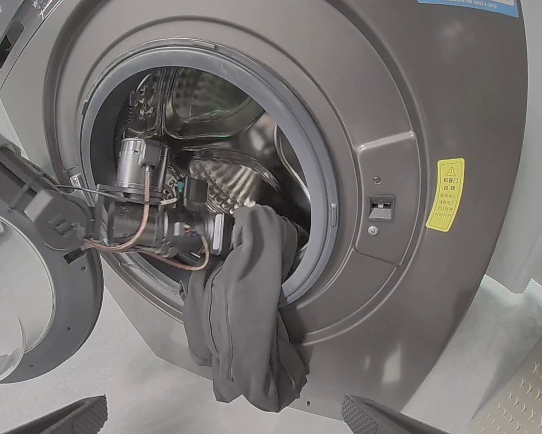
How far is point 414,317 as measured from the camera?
230mm

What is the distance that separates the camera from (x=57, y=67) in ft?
0.689

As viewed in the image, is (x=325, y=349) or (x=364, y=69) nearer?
(x=364, y=69)

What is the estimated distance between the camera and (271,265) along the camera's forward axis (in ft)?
0.888

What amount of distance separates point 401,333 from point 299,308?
0.391 ft

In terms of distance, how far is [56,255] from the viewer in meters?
0.291

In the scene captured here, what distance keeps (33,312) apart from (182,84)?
0.539 m

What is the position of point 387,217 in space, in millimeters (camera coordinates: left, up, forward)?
(-93, 2, 201)

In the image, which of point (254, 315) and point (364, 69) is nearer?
point (364, 69)

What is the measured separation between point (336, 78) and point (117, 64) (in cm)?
19.2

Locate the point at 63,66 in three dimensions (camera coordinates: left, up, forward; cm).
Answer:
(21.7, 18.6, 20.9)

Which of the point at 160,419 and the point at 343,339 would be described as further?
the point at 160,419

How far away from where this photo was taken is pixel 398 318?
23.8cm

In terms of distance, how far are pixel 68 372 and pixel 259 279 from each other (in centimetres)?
80.5

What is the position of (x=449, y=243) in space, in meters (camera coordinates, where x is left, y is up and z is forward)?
(-0.143, -0.015, 0.185)

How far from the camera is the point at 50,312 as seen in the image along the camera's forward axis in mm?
297

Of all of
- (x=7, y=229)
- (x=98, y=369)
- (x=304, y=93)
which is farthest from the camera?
(x=98, y=369)

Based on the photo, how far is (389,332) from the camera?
251 mm

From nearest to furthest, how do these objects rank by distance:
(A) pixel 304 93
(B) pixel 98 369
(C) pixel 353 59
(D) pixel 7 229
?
(C) pixel 353 59
(A) pixel 304 93
(D) pixel 7 229
(B) pixel 98 369

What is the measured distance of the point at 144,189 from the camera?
238mm

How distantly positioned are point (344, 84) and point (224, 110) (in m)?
0.380

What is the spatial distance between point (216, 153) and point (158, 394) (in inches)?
24.19

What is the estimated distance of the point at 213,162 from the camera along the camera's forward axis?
58.3 centimetres
